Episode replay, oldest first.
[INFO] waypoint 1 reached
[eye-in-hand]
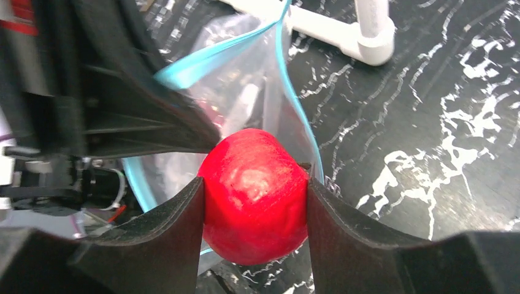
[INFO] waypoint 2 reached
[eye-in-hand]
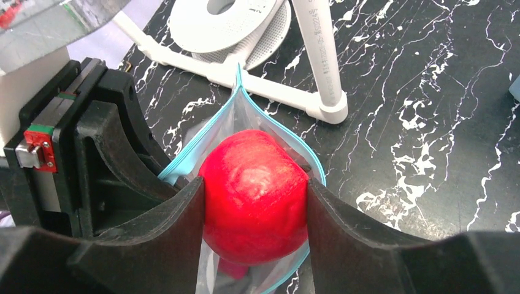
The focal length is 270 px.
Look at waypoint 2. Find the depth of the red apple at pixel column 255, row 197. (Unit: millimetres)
127 mm.
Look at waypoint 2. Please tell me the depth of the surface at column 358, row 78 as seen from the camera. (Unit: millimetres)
368 mm.
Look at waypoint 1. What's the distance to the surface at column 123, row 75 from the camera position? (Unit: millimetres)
117 mm.
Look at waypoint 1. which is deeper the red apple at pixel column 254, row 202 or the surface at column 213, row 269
The surface at column 213, row 269.
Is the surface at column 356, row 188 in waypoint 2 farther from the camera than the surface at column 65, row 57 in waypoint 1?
Yes.
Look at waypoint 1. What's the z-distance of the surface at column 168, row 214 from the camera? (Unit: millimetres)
92 mm.
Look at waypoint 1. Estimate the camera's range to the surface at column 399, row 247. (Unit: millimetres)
50 mm.
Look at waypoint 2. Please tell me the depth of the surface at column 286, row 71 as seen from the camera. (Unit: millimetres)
415 mm.
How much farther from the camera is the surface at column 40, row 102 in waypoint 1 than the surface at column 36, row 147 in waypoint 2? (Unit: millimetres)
25 mm.
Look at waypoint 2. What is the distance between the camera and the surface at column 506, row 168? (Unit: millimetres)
275 mm.
